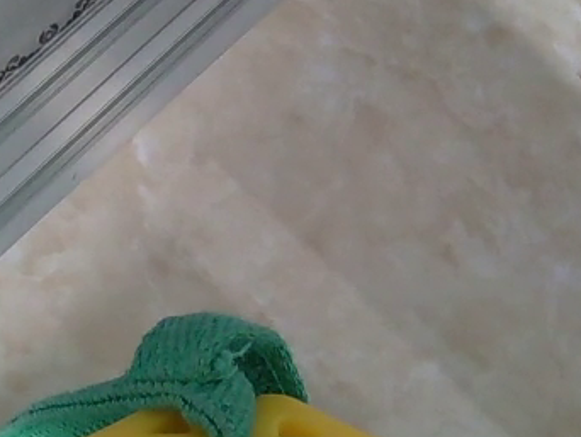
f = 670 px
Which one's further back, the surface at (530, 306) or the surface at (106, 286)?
the surface at (530, 306)
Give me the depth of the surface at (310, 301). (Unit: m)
0.31m
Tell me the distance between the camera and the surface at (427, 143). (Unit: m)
0.33m
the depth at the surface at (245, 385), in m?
0.09m
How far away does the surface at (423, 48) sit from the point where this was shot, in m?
0.34m
